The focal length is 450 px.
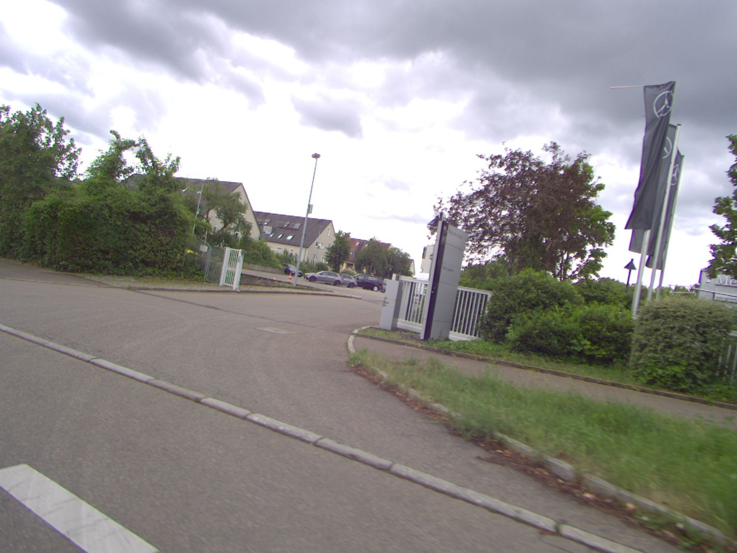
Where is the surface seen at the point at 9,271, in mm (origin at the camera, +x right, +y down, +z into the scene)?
(-14154, -187, 17962)

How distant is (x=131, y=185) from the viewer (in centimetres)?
2208

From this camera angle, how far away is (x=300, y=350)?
29.2ft

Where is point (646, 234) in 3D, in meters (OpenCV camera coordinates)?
(8.09, -1.18, 13.23)

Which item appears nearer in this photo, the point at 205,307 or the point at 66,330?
the point at 66,330

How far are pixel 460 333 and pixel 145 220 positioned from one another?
54.2 ft

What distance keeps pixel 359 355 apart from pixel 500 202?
8.05 m

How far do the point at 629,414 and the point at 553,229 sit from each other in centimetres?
899

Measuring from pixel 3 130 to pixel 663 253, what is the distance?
29690mm

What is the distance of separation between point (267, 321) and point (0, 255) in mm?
18257

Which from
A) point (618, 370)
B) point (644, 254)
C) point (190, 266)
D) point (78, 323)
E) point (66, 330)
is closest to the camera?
point (66, 330)

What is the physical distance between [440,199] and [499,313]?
4823mm

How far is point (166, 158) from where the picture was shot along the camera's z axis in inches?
899

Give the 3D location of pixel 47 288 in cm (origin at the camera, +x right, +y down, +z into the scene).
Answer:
(-1058, 38, 1499)

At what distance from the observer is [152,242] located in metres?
21.8

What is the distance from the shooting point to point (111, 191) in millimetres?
20552

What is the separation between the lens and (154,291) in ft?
61.8

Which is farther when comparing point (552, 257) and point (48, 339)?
point (552, 257)

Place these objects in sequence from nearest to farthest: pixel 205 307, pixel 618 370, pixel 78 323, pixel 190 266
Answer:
pixel 78 323 < pixel 618 370 < pixel 205 307 < pixel 190 266

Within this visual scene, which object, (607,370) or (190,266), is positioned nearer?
(607,370)

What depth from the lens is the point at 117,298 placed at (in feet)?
47.7

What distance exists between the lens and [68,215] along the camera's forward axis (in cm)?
1952

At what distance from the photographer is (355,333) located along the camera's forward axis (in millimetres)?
12210
